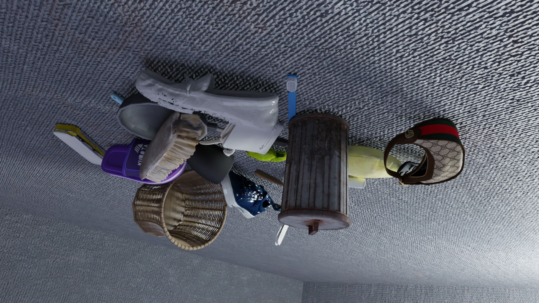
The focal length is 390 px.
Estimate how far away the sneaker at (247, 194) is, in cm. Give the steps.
Edge pixels: (226, 175), (279, 210)
Physical size across the view ≈ 18.4 cm
Size in pixels = √((279 − 226)² + (210 − 175)²) = 64 px
Depth = focal length × physical size ÷ size in pixels = 390 × 18.4 ÷ 64 = 112.1 cm
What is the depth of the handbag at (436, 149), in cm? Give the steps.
Edge pixels: (384, 152), (465, 152)
Physical size across the view ≈ 15.3 cm
Size in pixels = 465 − 384 = 81 px
Depth = focal length × physical size ÷ size in pixels = 390 × 15.3 ÷ 81 = 73.7 cm
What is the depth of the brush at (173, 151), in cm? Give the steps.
Edge pixels: (195, 114), (150, 180)
Physical size across the view ≈ 16.0 cm
Size in pixels = √((195 − 150)² + (180 − 114)²) = 80 px
Depth = focal length × physical size ÷ size in pixels = 390 × 16.0 ÷ 80 = 78.0 cm
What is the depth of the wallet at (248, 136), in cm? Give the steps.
Edge pixels: (220, 135), (279, 134)
Physical size across the view ≈ 11.6 cm
Size in pixels = √((279 − 220)² + (135 − 134)²) = 59 px
Depth = focal length × physical size ÷ size in pixels = 390 × 11.6 ÷ 59 = 76.7 cm
